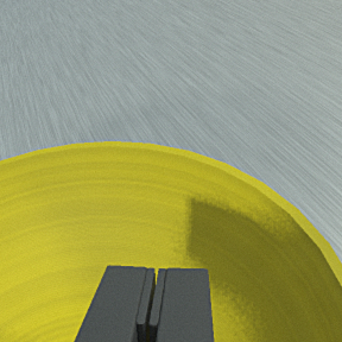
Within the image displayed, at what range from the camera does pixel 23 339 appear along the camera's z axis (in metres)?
0.16

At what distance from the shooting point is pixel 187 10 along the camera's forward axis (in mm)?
414

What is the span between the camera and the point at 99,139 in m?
0.27

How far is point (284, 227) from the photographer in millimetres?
121
